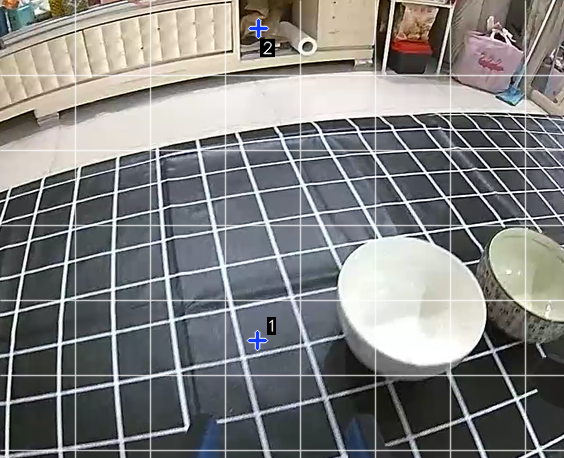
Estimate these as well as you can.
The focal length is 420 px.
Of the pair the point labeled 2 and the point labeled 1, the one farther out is the point labeled 2.
